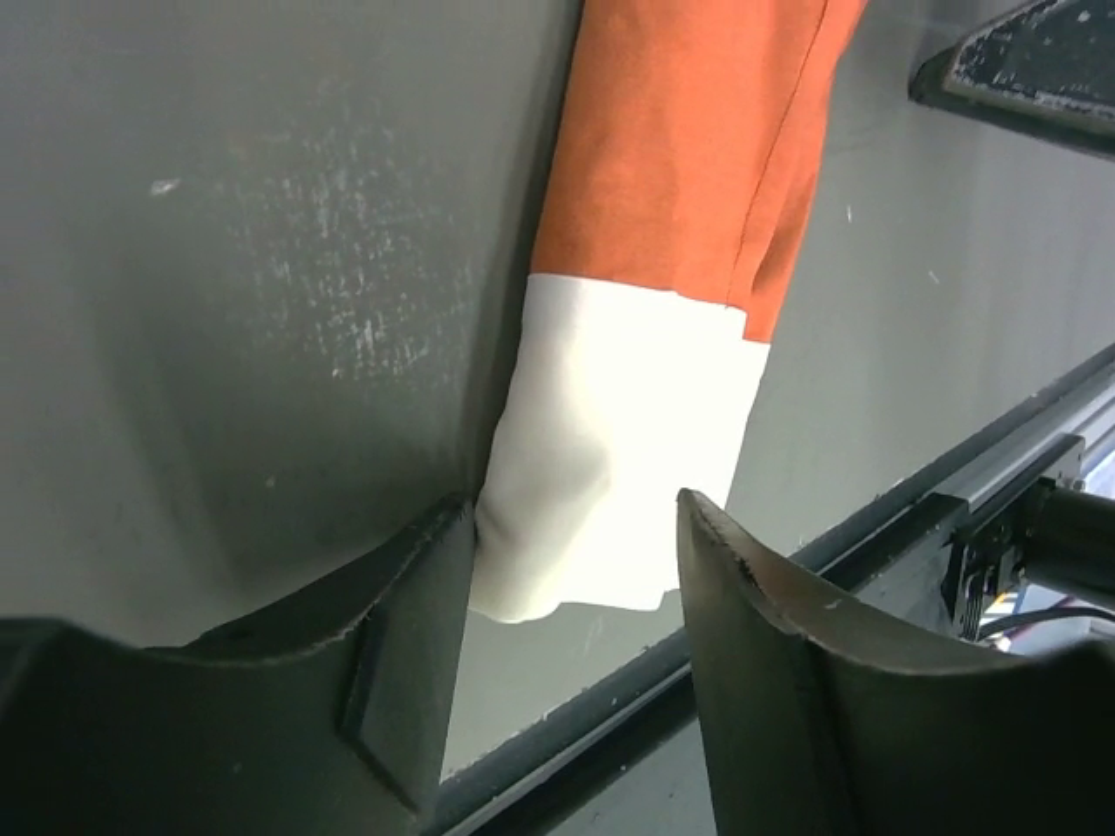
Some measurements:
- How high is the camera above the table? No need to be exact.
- Approximately 12 cm
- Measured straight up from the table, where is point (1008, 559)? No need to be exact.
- Approximately 2 cm
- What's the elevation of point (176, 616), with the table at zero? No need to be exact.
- Approximately 0 cm
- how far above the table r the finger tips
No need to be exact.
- Approximately 2 cm
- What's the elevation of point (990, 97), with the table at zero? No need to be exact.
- Approximately 5 cm
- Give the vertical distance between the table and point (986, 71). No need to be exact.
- Approximately 5 cm
